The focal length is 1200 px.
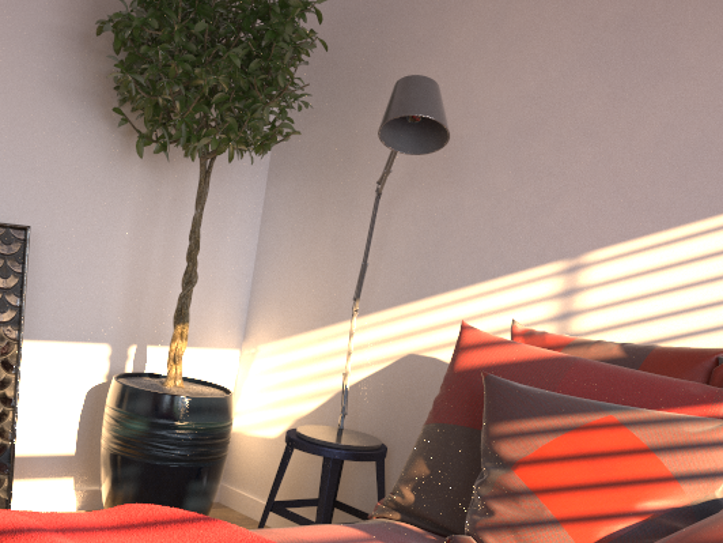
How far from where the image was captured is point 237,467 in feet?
15.4

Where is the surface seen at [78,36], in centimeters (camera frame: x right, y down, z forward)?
(-96, -79, 406)

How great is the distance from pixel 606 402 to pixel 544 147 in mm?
1094

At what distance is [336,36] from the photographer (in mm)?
4463

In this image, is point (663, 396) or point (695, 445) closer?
point (695, 445)

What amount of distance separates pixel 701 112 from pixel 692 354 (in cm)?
71

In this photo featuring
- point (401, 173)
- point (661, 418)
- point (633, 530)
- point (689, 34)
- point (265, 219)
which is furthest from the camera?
point (265, 219)

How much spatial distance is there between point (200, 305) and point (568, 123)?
1628 millimetres

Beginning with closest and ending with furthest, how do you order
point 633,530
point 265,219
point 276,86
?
point 633,530 → point 276,86 → point 265,219

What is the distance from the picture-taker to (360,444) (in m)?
3.79

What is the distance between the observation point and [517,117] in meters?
3.81

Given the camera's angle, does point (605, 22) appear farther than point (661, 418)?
Yes

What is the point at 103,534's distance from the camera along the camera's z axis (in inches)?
85.8

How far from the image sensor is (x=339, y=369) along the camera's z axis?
4309 millimetres

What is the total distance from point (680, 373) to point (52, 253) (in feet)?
7.10

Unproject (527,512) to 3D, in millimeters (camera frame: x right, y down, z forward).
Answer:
(351, 508, 2537)

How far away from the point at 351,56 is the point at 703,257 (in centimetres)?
163

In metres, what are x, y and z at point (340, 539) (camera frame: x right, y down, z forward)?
(-0.04, 0.55, 2.47)

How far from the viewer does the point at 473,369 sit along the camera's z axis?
3.06 metres

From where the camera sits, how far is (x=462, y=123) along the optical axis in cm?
398

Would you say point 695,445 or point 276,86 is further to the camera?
point 276,86

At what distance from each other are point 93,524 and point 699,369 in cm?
158

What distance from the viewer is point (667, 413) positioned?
108 inches
